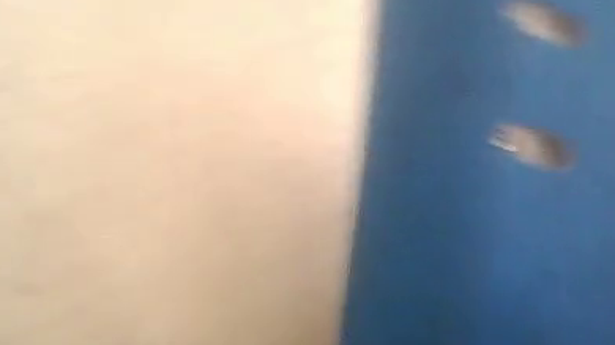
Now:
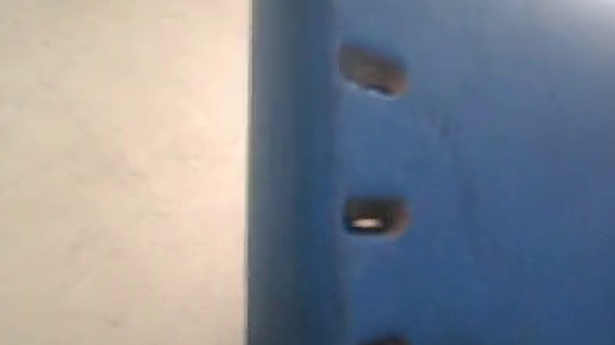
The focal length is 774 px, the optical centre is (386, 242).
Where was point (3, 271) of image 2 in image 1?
[327, 117]
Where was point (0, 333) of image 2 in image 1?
[316, 175]
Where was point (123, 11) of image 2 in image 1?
out of view
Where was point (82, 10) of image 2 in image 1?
out of view
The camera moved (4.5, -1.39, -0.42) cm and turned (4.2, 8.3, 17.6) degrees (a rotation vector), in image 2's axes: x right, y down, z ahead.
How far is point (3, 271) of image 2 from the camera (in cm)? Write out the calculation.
Same point in image 1: (327, 117)
Lens distortion: small
Corrected for the turn = (327, 117) rotated by (-4.2, -8.3, -17.6) degrees = (188, 213)
Shift in x = 188 − 3 = 185 px
Pixels from centre = 188 − 386 = -198 px
Depth = (focal length × move right − pixels from centre × move ahead) / shift = (774 × 4.5 − (-198) × (-0.42)) / 185 = (3483 − 83.16) / 185 = 3399.84 / 185 = 18.4 cm
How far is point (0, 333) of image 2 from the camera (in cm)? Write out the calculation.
Same point in image 1: (316, 175)
Lens distortion: small
Corrected for the turn = (316, 175) rotated by (-4.2, -8.3, -17.6) degrees = (194, 272)
Shift in x = 194 − 0 = 194 px
Pixels from centre = 194 − 386 = -192 px
Depth = (focal length × move right − pixels from centre × move ahead) / shift = (774 × 4.5 − (-192) × (-0.42)) / 194 = (3483 − 80.64) / 194 = 3402.36 / 194 = 17.5 cm
